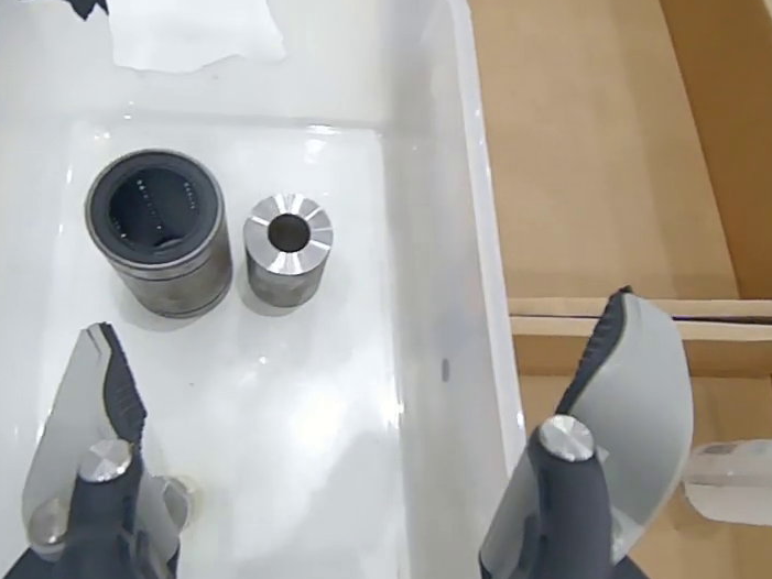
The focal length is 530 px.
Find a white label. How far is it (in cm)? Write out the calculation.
Position in the image: (189, 24)
Edge pixels: (109, 22), (275, 22)
Size in the image = 275 - 109 = 166 px
True size ≈ 7.3 cm
Depth = focal length × true size / size in the image = 530 × 7.3 / 166 = 23.3 cm
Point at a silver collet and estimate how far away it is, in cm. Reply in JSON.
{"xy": [286, 251], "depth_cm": 24.4}
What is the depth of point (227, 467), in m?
0.246
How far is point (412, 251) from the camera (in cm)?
27.1
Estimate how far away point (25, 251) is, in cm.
25.5
